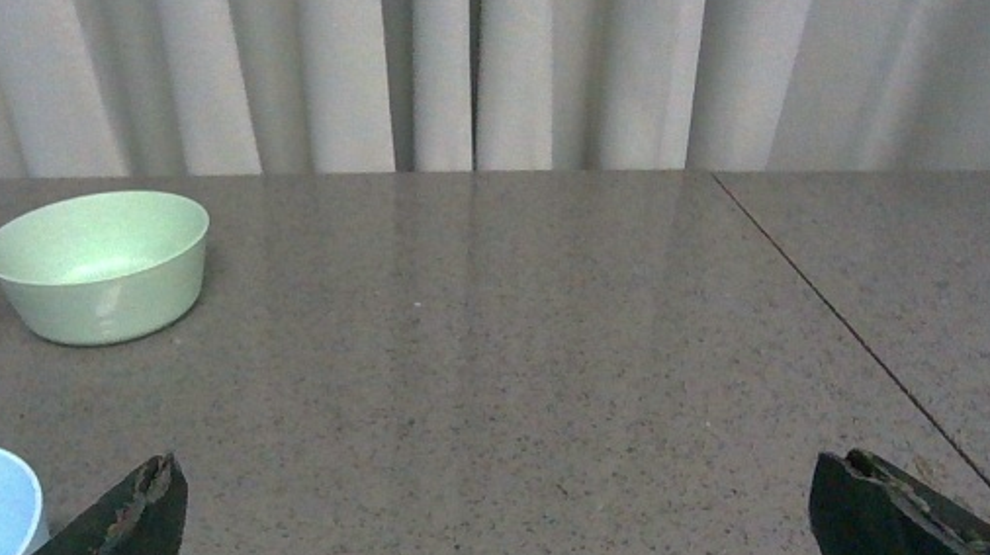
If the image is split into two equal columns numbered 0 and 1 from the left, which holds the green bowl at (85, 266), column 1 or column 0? column 0
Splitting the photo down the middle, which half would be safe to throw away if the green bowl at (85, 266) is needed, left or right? right
